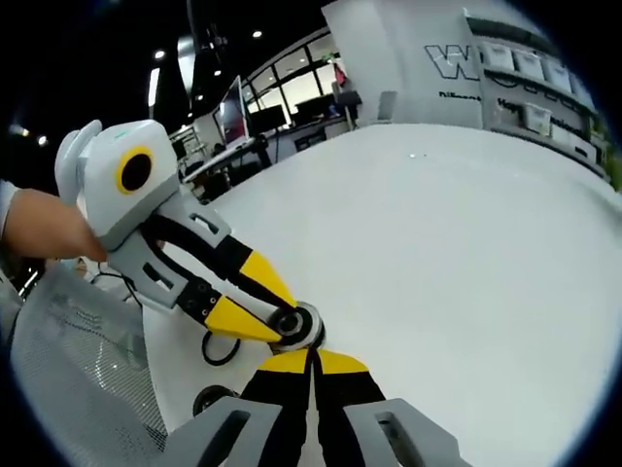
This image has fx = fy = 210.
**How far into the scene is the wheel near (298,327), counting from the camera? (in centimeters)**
approx. 12.9 cm

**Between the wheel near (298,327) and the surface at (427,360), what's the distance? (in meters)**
approx. 0.088 m

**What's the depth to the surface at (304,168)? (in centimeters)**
approx. 51.0 cm

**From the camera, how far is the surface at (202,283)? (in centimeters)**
approx. 11.2 cm

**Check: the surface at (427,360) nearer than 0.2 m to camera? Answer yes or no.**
yes

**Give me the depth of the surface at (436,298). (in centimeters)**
approx. 13.4 cm

